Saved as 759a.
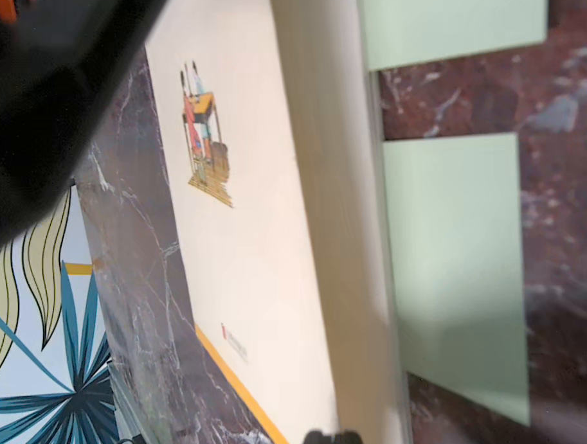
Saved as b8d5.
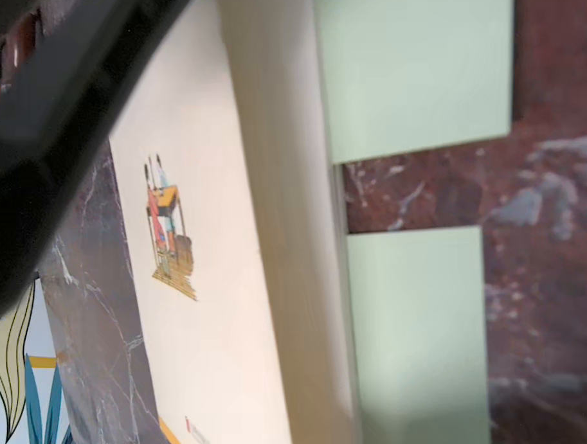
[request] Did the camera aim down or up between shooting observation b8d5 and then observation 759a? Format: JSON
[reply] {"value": "down"}
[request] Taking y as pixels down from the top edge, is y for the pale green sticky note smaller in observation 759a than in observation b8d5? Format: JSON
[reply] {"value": "yes"}
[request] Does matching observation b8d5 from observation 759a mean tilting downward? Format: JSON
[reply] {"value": "no"}
